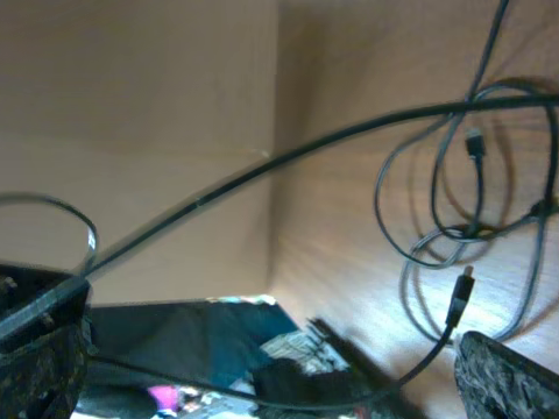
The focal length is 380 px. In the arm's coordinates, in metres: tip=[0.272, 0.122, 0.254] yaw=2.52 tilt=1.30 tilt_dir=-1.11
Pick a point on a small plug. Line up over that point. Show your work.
Small plug: at (466, 281)
Going straight down, the gripper lands: right of the picture
Gap right in the picture ≈ -0.211 m
Gap up in the picture ≈ -0.023 m
Picture right, in the arm's axes = (cos(yaw), sin(yaw)) = (cos(2.52), sin(2.52)) = (-0.813, 0.582)
Picture up, in the arm's axes = (-sin(yaw), cos(yaw)) = (-0.582, -0.813)
Move = gap right * picture right + gap up * picture up = -0.211 * (-0.813, 0.582) + (-0.023) * (-0.582, -0.813) = (0.185, -0.104) m
New position = tip + move = (0.272, 0.122) + (0.185, -0.104) = (0.457, 0.018) m
Length of the move = sqrt(0.185^2 + (-0.104)^2) = 0.212 m
Lined up before moving (within 0.02 m)? 0.212 >= 0.02, so no
